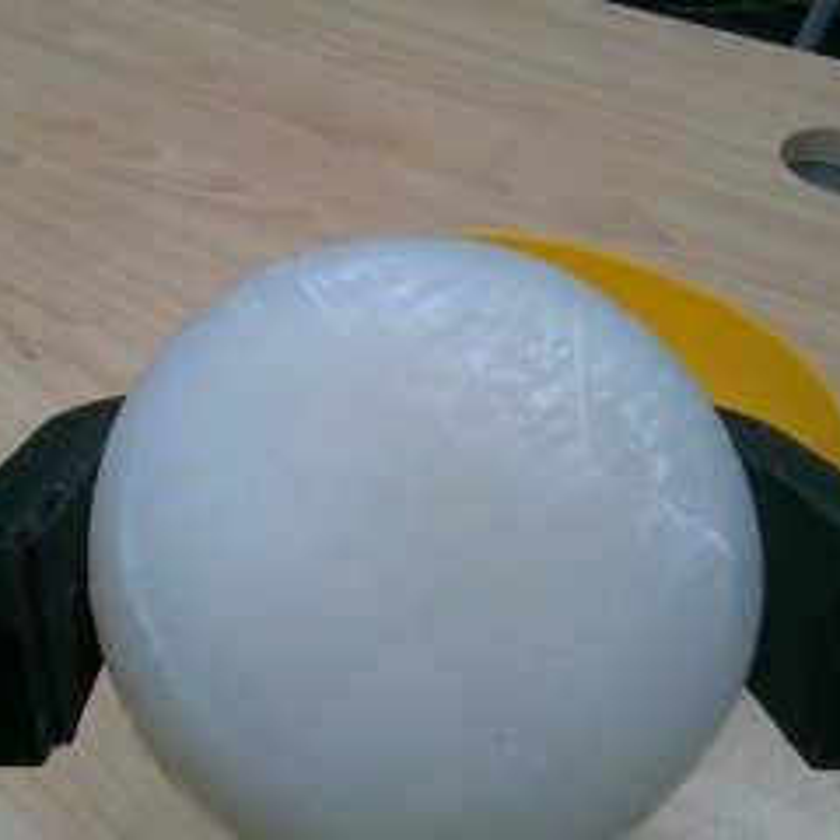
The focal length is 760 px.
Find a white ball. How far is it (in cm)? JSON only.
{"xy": [425, 582], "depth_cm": 6.6}
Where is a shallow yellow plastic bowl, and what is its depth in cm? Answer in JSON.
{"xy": [750, 369], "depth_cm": 19.5}
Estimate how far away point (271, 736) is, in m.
0.064
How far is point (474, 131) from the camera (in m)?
0.344
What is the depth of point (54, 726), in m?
0.074
